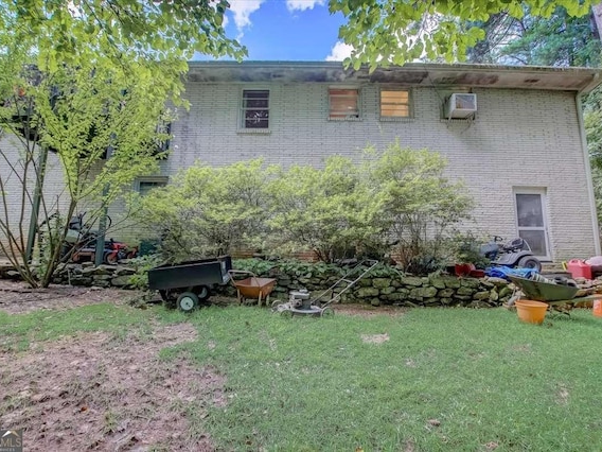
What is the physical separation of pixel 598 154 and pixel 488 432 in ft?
48.2

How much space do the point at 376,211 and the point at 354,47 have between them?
128 inches

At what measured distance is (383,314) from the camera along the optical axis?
5.29 m

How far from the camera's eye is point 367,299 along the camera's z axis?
6.02 m

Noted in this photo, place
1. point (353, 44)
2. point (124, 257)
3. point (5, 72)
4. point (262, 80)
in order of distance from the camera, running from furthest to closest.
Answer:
point (262, 80), point (124, 257), point (5, 72), point (353, 44)

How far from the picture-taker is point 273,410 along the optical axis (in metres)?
2.28

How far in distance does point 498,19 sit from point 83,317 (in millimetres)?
16823

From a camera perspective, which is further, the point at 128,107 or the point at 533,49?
the point at 533,49

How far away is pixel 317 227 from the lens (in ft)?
19.9

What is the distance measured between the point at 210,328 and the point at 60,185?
24.8 feet

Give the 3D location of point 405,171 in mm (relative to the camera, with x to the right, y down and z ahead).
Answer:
(2146, -1124, 6422)

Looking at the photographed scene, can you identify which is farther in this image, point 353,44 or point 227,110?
point 227,110

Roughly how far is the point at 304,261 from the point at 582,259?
7.78 meters

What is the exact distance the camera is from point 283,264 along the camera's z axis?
244 inches

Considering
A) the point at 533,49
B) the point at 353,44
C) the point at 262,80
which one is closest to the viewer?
the point at 353,44

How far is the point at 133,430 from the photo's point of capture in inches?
81.9

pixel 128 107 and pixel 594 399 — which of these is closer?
pixel 594 399

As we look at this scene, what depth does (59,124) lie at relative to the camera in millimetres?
5490

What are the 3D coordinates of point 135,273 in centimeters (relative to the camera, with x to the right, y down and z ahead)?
(-349, 99, 645)

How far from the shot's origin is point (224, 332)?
157 inches

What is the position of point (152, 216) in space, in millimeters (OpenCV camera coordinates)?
(-3077, -185, 6336)

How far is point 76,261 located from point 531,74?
1298 cm

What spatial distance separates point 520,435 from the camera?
2051 mm
